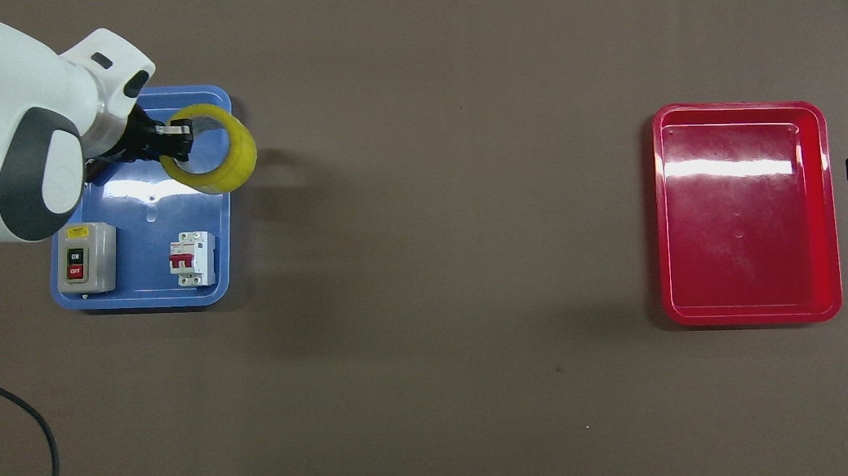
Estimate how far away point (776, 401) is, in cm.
82.9
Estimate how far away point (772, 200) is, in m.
0.853
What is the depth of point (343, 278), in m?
0.849
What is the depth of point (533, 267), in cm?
84.7
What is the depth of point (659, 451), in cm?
82.0
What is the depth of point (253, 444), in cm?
81.7
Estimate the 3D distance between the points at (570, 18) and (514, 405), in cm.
60.9
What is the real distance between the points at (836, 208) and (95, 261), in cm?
108.2
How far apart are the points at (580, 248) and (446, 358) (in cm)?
26.3
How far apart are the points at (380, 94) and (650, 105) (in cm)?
42.4
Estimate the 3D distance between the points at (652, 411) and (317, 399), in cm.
49.8
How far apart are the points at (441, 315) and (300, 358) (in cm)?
21.9
